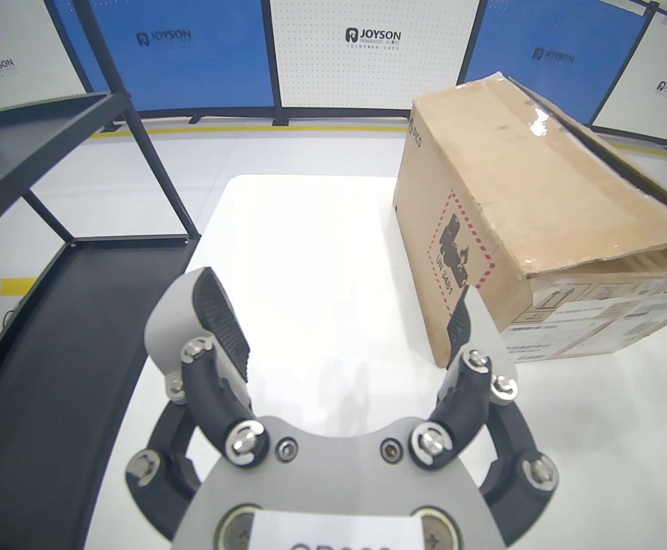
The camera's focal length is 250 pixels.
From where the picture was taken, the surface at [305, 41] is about 1703mm away.
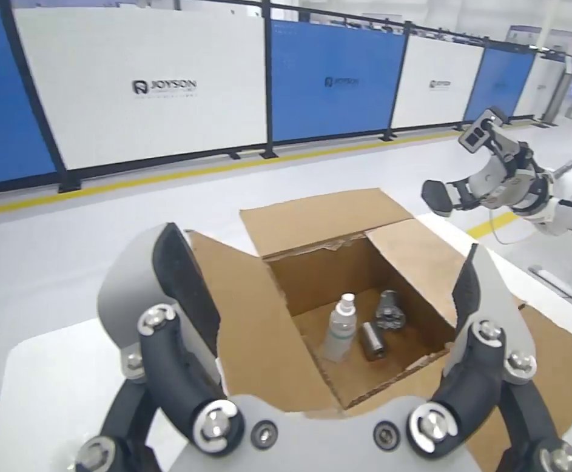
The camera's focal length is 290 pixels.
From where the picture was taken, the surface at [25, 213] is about 1857mm away.
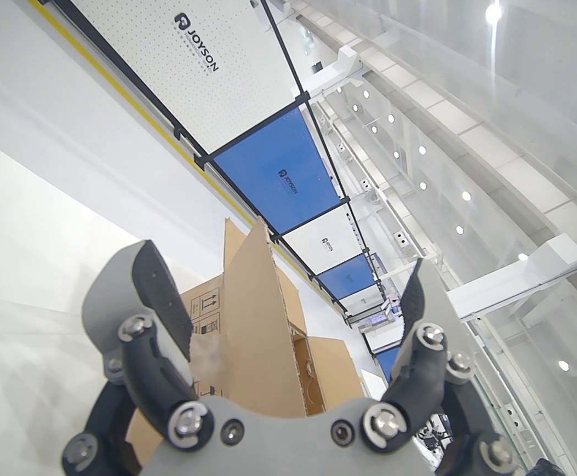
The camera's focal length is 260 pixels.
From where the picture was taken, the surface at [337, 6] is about 8657mm away.
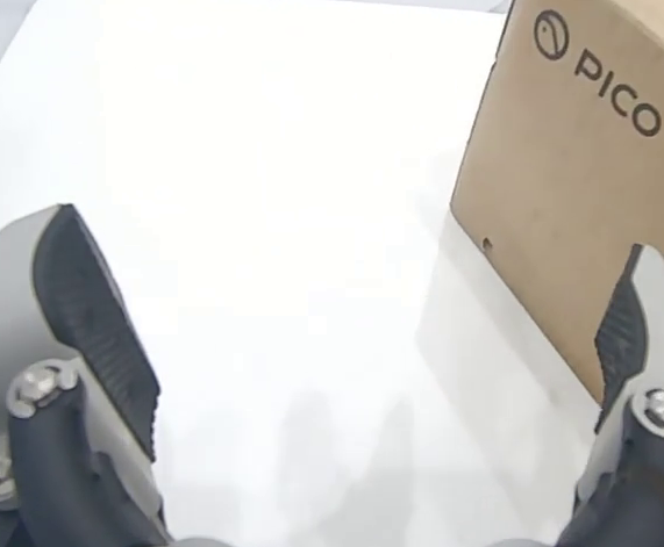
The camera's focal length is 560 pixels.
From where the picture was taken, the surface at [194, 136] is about 350mm away.
